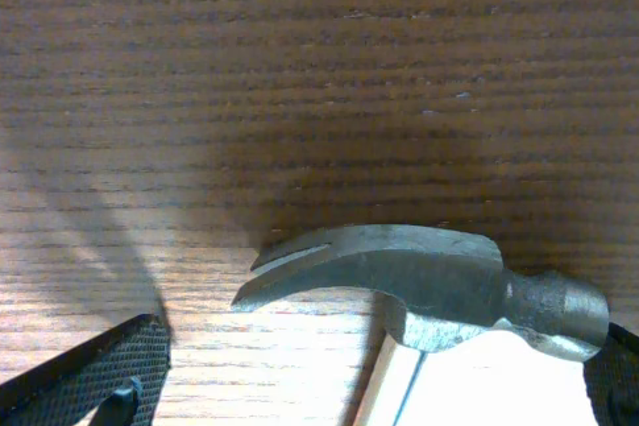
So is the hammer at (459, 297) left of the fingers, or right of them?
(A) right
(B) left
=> A
